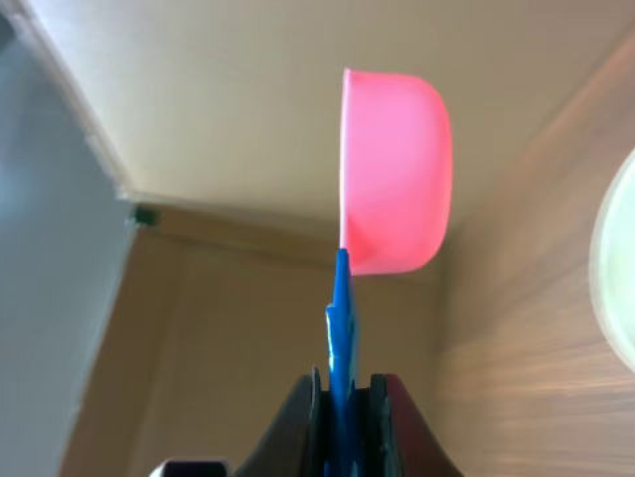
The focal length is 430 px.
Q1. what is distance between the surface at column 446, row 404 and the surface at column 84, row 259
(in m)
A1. 2.028 metres.

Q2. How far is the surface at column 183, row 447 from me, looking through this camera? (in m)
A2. 0.872 metres.

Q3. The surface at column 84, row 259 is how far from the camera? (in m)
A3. 2.256 metres.

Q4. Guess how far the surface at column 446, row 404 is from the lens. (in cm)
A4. 83.5 centimetres.

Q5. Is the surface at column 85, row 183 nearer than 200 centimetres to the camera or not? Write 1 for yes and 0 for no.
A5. 0

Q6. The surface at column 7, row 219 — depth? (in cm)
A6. 229.2 centimetres.

